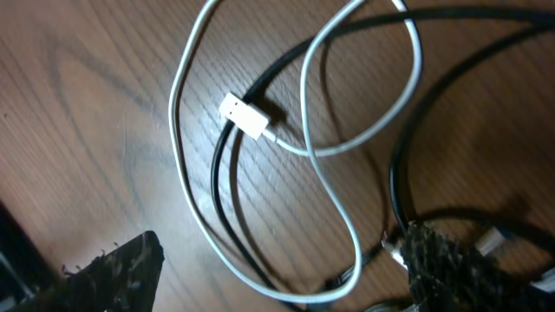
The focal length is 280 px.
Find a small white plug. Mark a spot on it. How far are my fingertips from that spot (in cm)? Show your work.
Where the fingertips would meet: pixel (274, 257), depth ≈ 9.5 cm
Small white plug: pixel (244, 113), depth ≈ 14.8 cm
Ahead = object depth - fingertip depth = 14.8 - 9.5 = 5.3 cm
Right of the fingertips ≈ -1.6 cm
Down from the fingertips ≈ -5.6 cm
Total distance = sqrt(ahead^2 + right^2 + down^2) = sqrt(5.3^2 + (-1.6)^2 + (-5.6)^2) = 7.9 cm
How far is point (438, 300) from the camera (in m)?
0.080
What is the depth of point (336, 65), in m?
0.143
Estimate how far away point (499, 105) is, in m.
0.125
